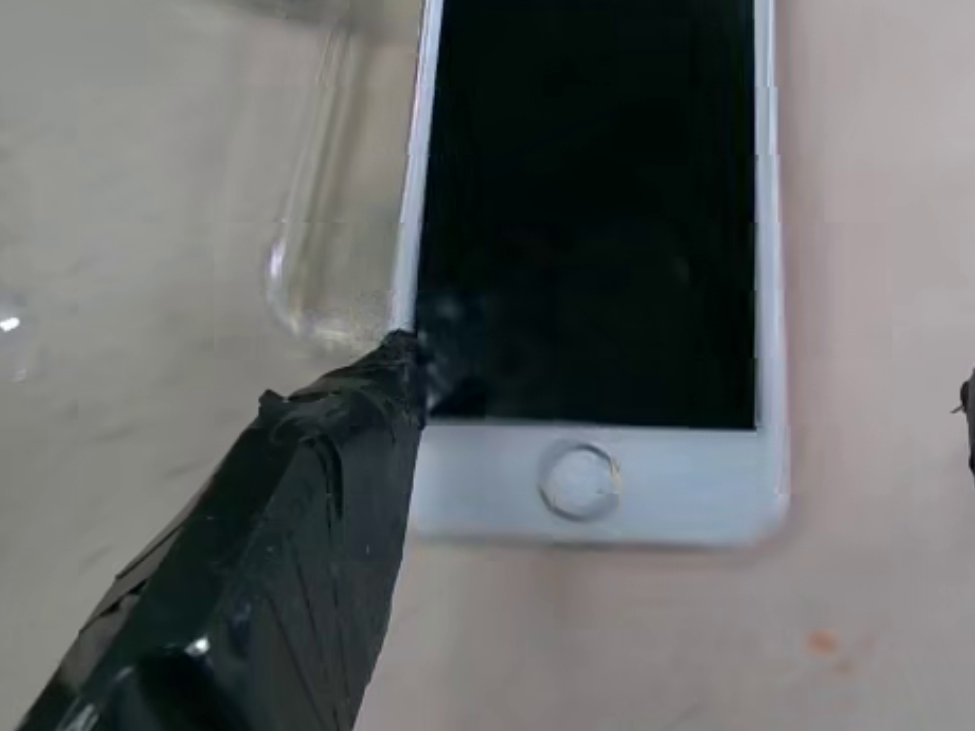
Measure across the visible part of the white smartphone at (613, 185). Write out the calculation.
Real span ≈ 5.6 cm
Edges: (408, 185), (776, 185)
Apparent span = 776 - 408 = 368 px
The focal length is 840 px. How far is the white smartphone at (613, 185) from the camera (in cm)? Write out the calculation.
Depth = focal length · real span / apparent span = 840 · 5.6 / 368 = 12.8 cm
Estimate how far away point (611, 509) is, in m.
0.116
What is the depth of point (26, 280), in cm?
13.0
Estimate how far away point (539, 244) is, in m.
0.123
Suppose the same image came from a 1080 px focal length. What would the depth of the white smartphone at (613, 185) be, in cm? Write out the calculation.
Depth = focal length · real span / apparent span = 1080 · 5.6 / 368 = 16.4 cm
